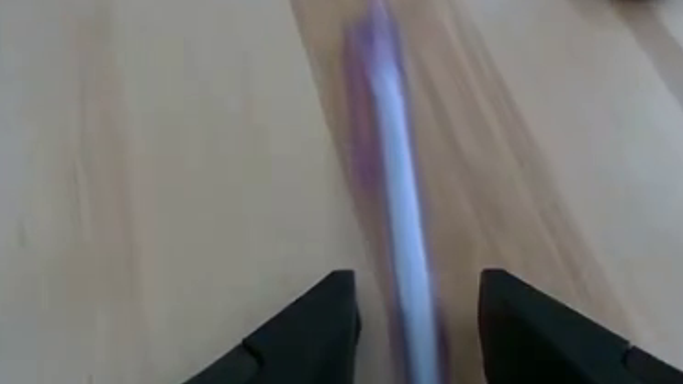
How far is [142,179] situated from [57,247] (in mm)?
18

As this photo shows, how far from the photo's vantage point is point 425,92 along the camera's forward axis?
13.0cm

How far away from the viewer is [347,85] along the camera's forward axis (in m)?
0.128

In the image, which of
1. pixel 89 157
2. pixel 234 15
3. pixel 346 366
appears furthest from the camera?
pixel 234 15

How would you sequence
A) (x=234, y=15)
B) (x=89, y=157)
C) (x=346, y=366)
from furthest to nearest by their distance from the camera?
1. (x=234, y=15)
2. (x=89, y=157)
3. (x=346, y=366)

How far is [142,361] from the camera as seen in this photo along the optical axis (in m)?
0.095

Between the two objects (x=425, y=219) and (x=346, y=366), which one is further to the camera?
(x=425, y=219)

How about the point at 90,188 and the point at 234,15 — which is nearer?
the point at 90,188

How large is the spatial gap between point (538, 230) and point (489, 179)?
0.047ft

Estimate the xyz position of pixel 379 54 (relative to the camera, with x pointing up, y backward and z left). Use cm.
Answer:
(3.1, -13.3, -0.9)

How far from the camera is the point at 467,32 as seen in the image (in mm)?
141

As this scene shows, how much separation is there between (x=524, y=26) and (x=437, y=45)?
0.025m

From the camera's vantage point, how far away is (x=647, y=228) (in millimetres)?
119

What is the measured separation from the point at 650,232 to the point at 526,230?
0.090ft

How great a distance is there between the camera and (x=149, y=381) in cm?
9.3

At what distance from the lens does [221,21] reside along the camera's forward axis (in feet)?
0.433

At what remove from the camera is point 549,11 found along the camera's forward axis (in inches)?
5.86

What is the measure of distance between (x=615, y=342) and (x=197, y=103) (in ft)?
0.286

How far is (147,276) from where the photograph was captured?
0.334 feet

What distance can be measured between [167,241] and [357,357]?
0.039m

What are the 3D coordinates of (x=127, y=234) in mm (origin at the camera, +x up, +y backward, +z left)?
(-7, -105, 37)

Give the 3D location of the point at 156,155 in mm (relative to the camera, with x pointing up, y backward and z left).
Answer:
(7, -114, 35)
